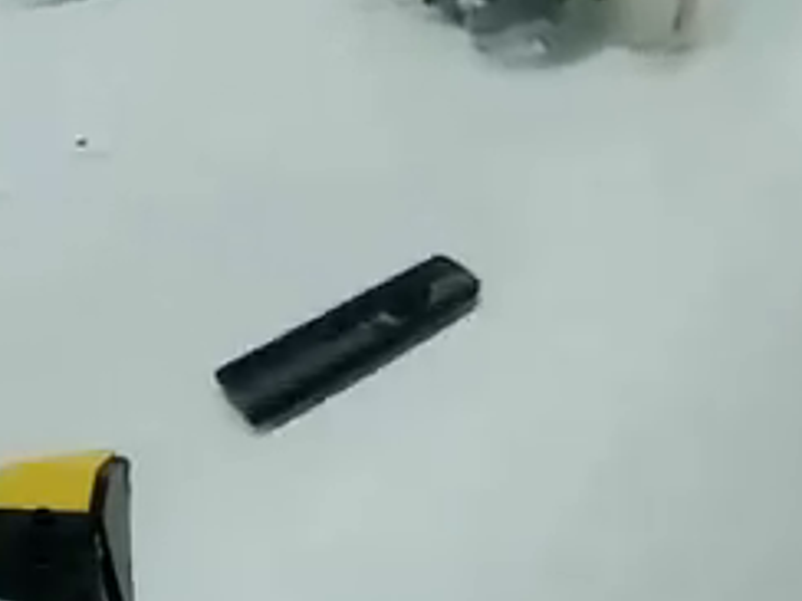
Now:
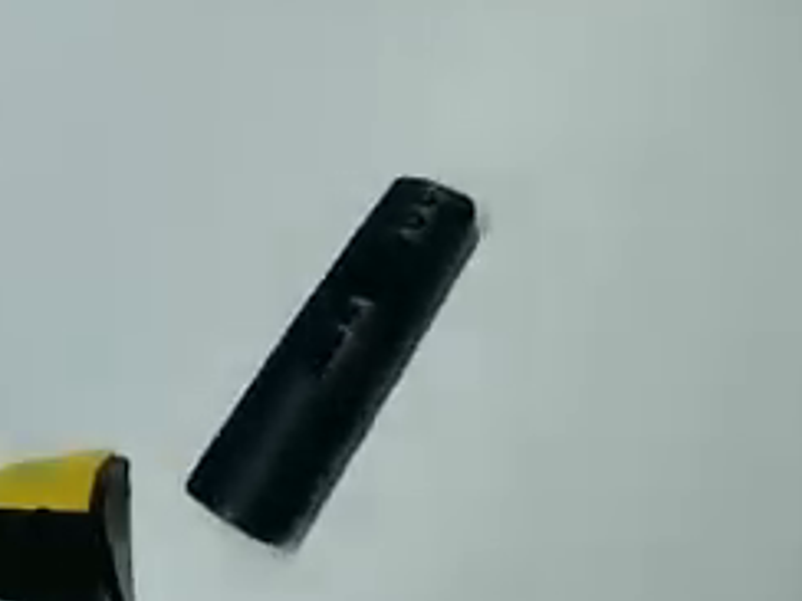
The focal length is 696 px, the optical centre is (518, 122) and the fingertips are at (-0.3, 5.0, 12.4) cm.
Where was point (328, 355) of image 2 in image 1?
[342, 334]
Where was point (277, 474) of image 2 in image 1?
[281, 389]
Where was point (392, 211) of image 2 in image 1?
[425, 272]
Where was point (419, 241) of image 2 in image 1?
[436, 295]
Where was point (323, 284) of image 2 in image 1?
[359, 296]
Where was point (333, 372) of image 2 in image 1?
[344, 347]
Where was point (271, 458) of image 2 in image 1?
[281, 378]
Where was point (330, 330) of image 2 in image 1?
[351, 321]
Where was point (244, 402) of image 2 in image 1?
[275, 342]
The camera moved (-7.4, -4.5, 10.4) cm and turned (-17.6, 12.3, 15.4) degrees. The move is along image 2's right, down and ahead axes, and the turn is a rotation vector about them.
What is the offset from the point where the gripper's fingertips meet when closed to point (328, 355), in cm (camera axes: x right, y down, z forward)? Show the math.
Match in image 1: (342, 334)
Lens distortion: noticeable, but triangulation still works here
With the camera's turn undone = (342, 334) rotated by (17.6, -12.3, -15.4) degrees = (224, 182)
Parallax in y = 182 - 355 = -173 px
Pixels from centre = 182 - 122 = 60 px
Depth = (focal length * move down - pixels from centre * move ahead) / parallax = (696 * (-4.5) - 60 * 10.4) / (-173) = (-3132 - 624) / (-173) = -3756 / (-173) = 21.7 cm
Right of the camera ~ -6.3 cm
Down from the camera ~ 7.8 cm
Offset = (right, down, depth) - fingertips = (-6.3, 7.8, 21.7) - (-0.3, 5.0, 12.4) = (-6.0, 2.8, 9.3) cm
Between the fingers? no
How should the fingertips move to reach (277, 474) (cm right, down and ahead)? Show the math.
Match in image 1: (281, 389)
Lens distortion: noticeable, but triangulation still works here
With the camera's turn undone = (281, 389) rotated by (17.6, -12.3, -15.4) degrees = (183, 250)
Parallax in y = 250 - 474 = -224 px
Pixels from centre = 250 - 122 = 128 px
Depth = (focal length * move down - pixels from centre * move ahead) / parallax = (696 * (-4.5) - 128 * 10.4) / (-224) = (-3132 - 1331.2) / (-224) = -4463.2 / (-224) = 19.9 cm
Right of the camera ~ -8.0 cm
Down from the camera ~ 11.6 cm
Offset = (right, down, depth) - fingertips = (-8.0, 11.6, 19.9) - (-0.3, 5.0, 12.4) = (-7.7, 6.6, 7.5) cm
Between the fingers? no
